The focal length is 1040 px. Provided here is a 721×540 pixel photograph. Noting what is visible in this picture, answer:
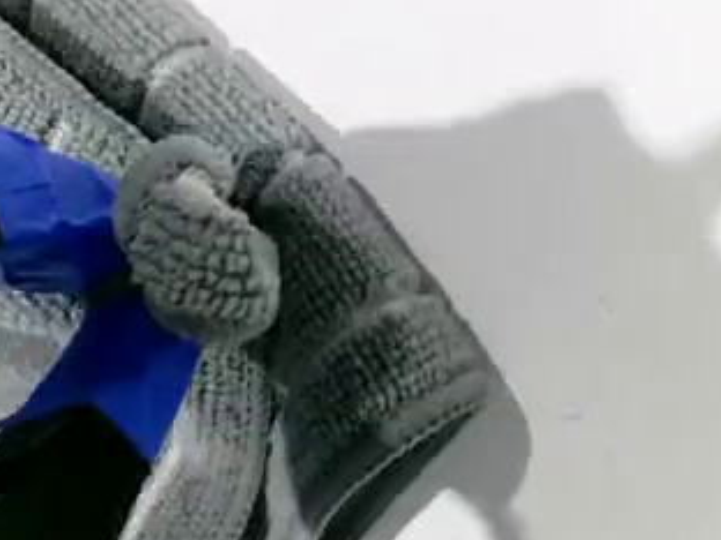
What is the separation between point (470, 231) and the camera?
0.523 feet

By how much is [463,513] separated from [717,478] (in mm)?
42

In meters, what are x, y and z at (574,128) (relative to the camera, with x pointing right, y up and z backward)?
(0.030, 0.020, -0.146)

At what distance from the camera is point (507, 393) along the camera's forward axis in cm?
16.6

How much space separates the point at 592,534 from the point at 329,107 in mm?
77

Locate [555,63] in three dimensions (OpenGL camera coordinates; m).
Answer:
(0.027, 0.029, -0.144)

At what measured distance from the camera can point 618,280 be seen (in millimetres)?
151

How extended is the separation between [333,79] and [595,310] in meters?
0.052

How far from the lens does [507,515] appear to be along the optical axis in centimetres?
17.4

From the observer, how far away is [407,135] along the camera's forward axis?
158mm

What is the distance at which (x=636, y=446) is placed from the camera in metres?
0.159

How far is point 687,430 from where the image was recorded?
0.154 metres

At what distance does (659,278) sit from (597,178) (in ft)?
0.052

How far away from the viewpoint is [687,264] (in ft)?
0.478

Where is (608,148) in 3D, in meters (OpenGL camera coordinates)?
(0.034, 0.017, -0.145)

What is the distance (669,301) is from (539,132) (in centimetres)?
2.9

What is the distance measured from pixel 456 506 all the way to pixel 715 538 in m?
0.040

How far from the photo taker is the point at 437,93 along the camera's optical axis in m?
0.154
